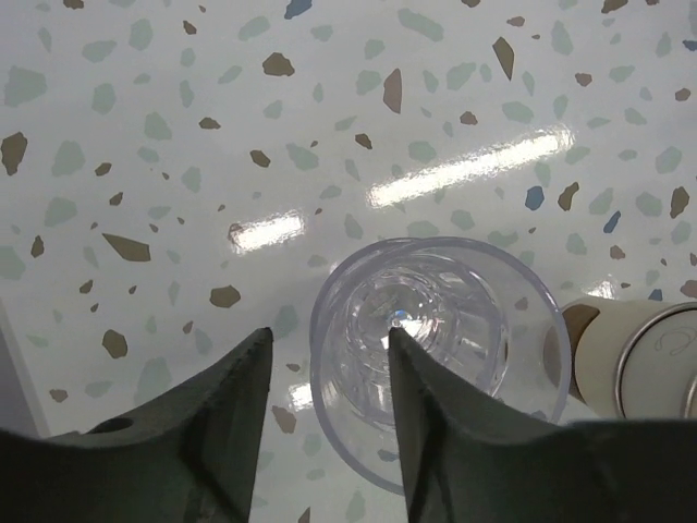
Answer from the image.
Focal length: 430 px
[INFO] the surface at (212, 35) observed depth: 260 millimetres.
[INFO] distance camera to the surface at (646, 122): 270 millimetres.
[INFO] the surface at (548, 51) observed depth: 266 millimetres.
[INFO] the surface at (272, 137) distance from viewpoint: 263 millimetres.
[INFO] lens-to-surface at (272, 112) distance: 263 millimetres.
